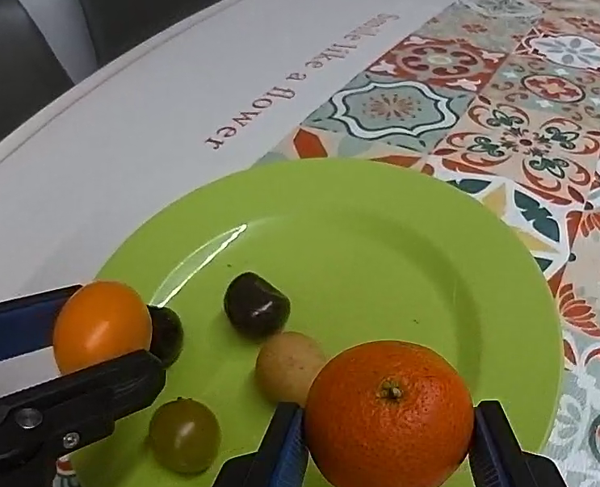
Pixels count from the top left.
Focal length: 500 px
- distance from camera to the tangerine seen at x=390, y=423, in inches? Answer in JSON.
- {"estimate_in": 3.8}
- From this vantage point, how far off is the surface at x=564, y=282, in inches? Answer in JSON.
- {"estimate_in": 8.6}
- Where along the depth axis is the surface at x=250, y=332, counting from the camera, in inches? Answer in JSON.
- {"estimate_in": 8.2}
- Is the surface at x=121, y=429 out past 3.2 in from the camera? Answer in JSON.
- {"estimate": true}
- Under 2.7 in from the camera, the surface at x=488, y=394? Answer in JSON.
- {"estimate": false}
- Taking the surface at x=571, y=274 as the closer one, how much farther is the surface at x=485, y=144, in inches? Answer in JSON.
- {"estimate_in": 3.2}
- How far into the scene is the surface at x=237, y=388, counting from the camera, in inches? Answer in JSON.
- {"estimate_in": 8.0}
